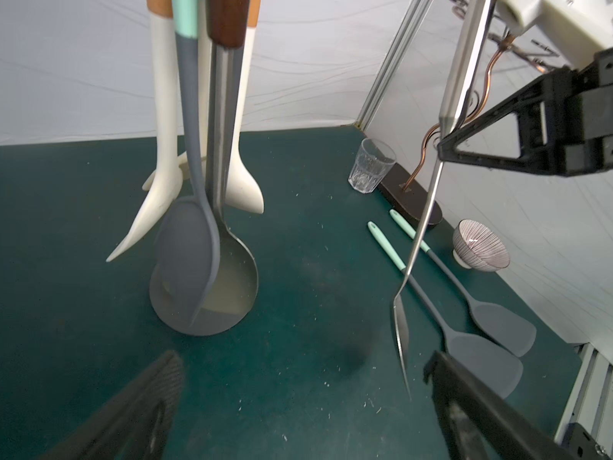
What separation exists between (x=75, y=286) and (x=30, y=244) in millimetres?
80

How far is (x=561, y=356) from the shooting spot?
477 mm

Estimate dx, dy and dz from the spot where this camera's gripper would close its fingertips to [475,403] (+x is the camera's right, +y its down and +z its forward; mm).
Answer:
(48, -2, -23)

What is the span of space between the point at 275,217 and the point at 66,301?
0.291m

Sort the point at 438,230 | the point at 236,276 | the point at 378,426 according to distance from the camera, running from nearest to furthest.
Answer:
the point at 236,276 → the point at 378,426 → the point at 438,230

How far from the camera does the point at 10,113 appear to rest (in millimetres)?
362

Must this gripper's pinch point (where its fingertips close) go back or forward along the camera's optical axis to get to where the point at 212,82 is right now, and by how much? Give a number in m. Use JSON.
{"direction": "forward", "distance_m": 0.041}

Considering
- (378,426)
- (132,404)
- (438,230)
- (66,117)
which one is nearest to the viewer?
(132,404)

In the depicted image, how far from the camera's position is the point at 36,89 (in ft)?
1.176

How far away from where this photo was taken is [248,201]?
278mm

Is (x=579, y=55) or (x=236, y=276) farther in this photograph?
(x=236, y=276)

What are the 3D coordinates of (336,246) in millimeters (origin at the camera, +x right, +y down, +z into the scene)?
(55, 27, 467)

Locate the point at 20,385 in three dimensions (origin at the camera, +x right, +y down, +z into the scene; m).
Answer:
(-0.265, 0.135, 0.242)

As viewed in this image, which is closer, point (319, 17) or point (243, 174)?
point (243, 174)

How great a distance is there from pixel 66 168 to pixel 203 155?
0.359 m

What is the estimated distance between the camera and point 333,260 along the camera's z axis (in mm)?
445

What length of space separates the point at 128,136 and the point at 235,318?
380 millimetres

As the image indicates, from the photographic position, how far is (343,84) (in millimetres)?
660

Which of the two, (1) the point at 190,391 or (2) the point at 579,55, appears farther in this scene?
(1) the point at 190,391

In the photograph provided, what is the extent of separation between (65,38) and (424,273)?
0.656m

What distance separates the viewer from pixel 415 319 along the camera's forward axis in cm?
42.8

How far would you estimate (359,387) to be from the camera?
13.32 inches

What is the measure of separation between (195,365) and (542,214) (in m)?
0.669

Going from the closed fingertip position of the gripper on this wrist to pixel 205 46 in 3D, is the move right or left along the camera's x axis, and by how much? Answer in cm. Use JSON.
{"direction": "left", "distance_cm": 5.2}

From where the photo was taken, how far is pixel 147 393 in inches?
3.05

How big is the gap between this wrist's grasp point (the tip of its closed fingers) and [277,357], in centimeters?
25.5

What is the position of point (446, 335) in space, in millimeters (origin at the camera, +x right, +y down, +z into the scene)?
(224, 158, 418)
